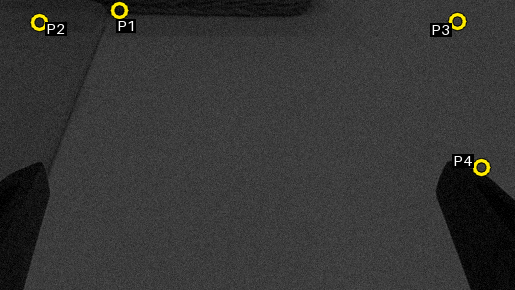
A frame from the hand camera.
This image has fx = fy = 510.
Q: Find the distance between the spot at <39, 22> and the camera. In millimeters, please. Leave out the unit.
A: 415
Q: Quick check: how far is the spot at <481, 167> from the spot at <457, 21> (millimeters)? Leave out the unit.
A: 213
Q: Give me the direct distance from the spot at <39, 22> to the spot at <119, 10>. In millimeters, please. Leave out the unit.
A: 72
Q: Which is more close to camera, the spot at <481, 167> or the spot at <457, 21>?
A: spot at <481, 167>
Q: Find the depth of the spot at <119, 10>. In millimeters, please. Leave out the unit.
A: 455
